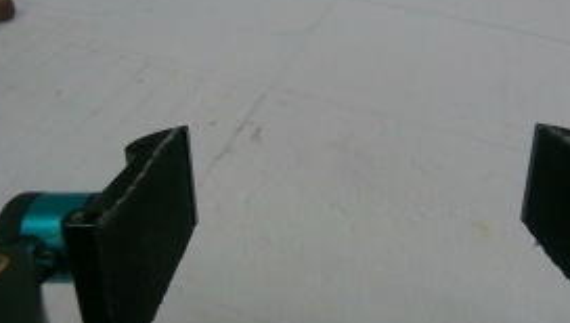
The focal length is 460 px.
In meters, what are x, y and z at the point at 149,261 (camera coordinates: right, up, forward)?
(-0.024, -0.017, 0.082)

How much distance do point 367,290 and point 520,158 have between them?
0.110 m

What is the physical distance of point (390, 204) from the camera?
0.669 ft

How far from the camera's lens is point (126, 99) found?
0.257m

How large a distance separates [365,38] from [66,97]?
7.31 inches

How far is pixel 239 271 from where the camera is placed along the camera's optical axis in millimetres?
183

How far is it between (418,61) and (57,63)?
22.2 cm

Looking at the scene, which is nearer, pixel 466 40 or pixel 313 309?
pixel 313 309

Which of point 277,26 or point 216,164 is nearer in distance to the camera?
point 216,164

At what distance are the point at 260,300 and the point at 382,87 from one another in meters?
0.146

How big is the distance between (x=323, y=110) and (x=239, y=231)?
88mm

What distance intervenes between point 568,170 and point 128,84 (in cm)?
23.6

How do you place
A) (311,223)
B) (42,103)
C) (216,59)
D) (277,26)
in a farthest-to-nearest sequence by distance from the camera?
(277,26) → (216,59) → (42,103) → (311,223)

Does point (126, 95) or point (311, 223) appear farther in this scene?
point (126, 95)

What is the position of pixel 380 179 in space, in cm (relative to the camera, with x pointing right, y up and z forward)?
(4.5, -0.8, 21.4)

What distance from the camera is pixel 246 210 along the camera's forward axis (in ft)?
0.666

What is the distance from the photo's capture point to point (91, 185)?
0.704 feet

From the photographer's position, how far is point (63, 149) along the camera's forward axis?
0.230 meters

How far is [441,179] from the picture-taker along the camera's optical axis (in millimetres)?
213

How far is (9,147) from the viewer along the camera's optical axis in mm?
232

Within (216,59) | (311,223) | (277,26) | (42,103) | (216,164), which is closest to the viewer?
(311,223)

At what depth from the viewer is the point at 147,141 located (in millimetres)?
93

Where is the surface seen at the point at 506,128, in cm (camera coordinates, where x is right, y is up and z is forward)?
(11.9, 1.7, 23.7)
